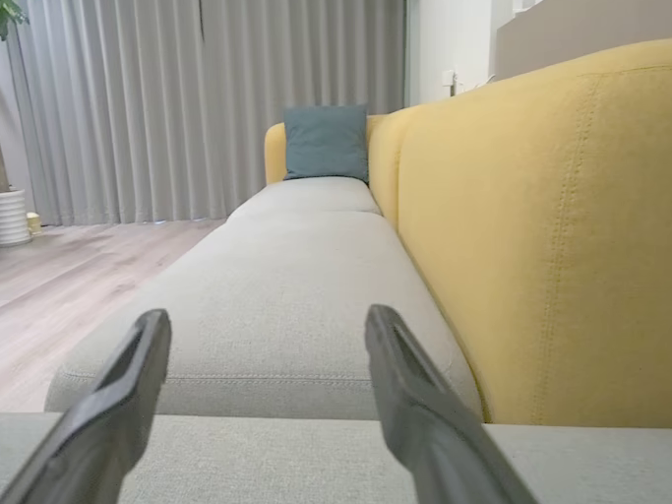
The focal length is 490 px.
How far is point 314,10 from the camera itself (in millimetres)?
3485

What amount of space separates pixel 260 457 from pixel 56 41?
13.502ft

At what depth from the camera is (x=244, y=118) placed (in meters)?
3.64

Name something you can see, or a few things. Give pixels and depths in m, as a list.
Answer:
- backrest [615,234]: 0.471 m
- cushion [326,143]: 2.717 m

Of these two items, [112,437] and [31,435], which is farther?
[31,435]

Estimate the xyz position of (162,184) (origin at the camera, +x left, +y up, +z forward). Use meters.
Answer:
(1.373, 0.539, 3.732)

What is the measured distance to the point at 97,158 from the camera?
3.67 metres

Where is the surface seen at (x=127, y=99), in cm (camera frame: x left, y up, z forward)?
(158.8, 116.6, 357.8)

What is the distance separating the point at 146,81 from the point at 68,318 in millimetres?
2458

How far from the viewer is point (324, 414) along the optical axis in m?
0.55

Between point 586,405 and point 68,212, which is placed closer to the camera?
point 586,405

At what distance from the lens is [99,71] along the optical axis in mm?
3525

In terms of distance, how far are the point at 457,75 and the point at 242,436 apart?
81.18 inches

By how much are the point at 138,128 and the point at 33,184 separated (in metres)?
1.03

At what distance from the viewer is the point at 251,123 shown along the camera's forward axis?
143.67 inches

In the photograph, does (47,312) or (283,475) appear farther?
(47,312)

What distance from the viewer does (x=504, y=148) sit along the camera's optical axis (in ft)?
1.95

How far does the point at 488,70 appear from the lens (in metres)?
1.74
